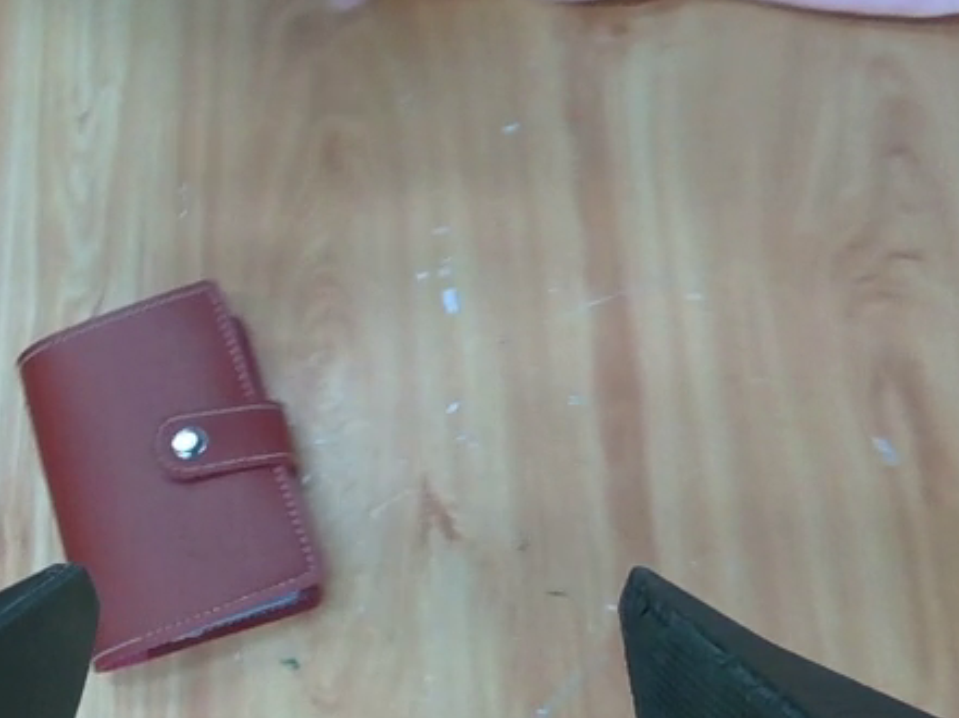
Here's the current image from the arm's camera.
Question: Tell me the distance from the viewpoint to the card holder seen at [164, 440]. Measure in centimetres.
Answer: 28.5 cm.

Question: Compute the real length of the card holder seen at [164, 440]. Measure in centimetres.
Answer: Probably 10.7 cm.

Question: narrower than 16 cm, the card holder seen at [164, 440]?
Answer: Yes.

